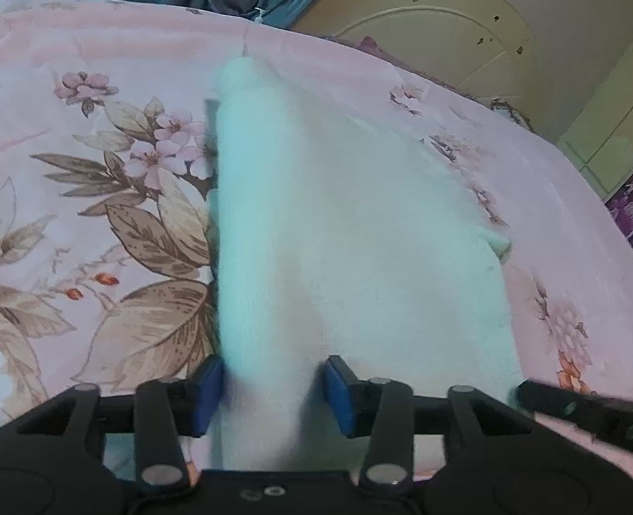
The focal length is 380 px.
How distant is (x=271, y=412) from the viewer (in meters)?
0.132

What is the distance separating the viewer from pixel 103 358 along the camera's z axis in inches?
5.12

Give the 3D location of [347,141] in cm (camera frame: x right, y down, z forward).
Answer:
(2.2, -7.6, 24.2)

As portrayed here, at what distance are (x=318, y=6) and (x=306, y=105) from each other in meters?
1.441

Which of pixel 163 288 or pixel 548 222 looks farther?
pixel 548 222

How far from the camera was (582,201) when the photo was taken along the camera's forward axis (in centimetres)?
64.6

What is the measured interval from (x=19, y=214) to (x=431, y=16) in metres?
1.843

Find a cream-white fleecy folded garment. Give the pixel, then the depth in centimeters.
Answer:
[362, 246], 19.4 centimeters

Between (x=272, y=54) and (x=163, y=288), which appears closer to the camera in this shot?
(x=163, y=288)

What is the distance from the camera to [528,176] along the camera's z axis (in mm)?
546

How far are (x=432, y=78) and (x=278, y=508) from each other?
2006 millimetres

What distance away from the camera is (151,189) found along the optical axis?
0.197 metres

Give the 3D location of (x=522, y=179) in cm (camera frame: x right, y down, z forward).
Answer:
(32.0, -12.2, 51.9)

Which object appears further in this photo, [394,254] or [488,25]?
[488,25]

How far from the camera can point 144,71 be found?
27.3cm

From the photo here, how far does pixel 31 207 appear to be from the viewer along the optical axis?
0.502 ft

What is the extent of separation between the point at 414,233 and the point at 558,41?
2347mm

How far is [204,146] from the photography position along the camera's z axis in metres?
0.240
